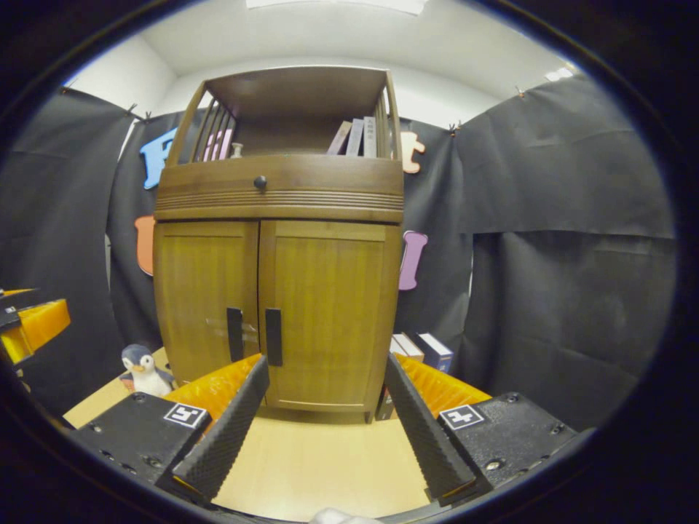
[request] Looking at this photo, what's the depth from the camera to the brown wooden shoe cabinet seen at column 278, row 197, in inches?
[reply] 16.5
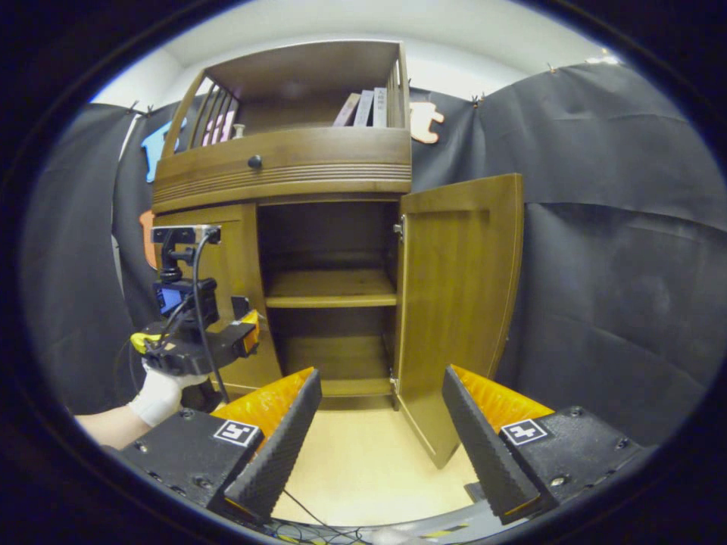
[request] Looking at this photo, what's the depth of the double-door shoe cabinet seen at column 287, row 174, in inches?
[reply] 15.4
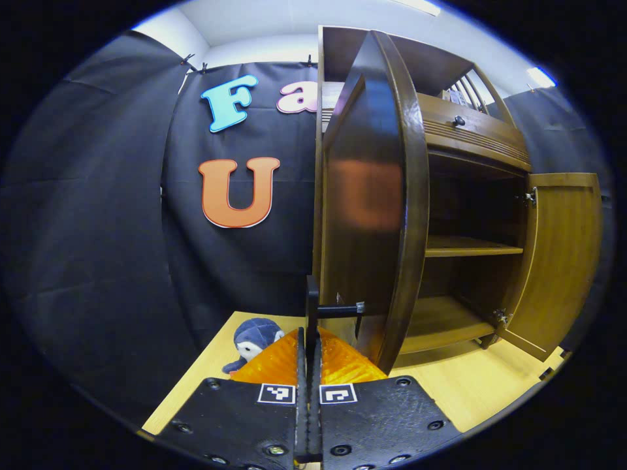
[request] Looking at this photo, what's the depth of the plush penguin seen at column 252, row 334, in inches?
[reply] 12.4
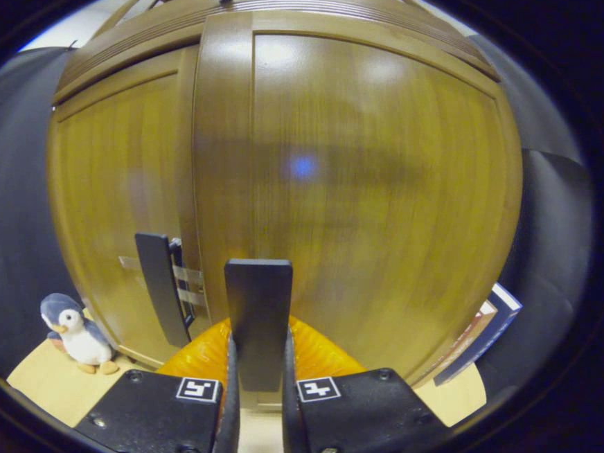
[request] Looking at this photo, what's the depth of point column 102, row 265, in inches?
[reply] 7.0
